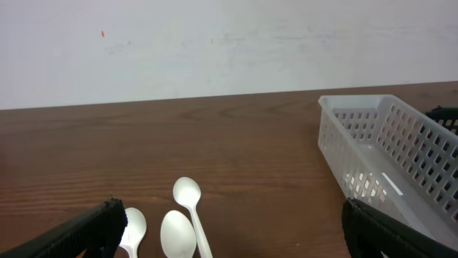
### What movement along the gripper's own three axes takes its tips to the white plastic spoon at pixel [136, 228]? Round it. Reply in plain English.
Roughly 11cm to the left, 15cm down and 12cm forward.

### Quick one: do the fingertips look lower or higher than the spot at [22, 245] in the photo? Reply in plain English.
The fingertips are higher in the photo.

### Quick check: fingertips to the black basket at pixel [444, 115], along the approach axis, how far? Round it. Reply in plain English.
25cm forward.

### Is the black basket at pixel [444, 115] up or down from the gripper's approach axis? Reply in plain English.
To aim directly at the black basket at pixel [444, 115], the end effector must shift, in its own frame, down.

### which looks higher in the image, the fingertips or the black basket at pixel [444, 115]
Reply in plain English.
In the image, the black basket at pixel [444, 115] appears higher than the fingertips.

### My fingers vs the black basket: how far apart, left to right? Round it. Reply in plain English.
Just about 32cm to the right.

